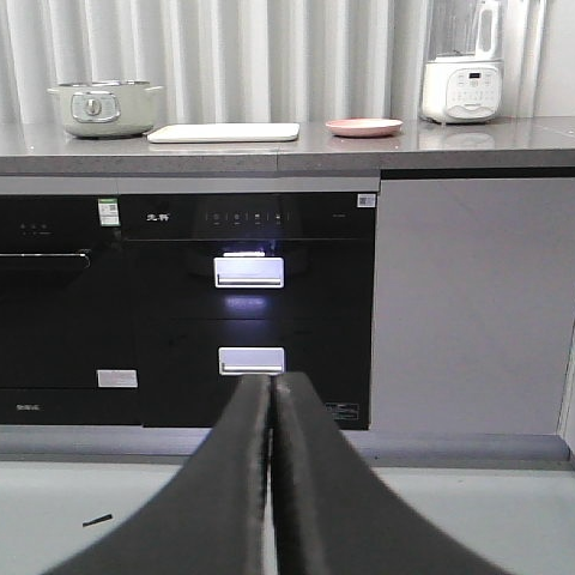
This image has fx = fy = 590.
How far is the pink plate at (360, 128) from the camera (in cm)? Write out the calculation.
Real span ~ 17.7 cm
Opposite edges: (327, 128), (399, 128)
Span in pixels = 399 - 327 = 72 px
Distance = focal length * real span / span in pixels = 590 * 17.7 / 72 = 145.0 cm
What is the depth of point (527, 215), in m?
1.310
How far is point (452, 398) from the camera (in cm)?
149.1
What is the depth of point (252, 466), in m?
0.083
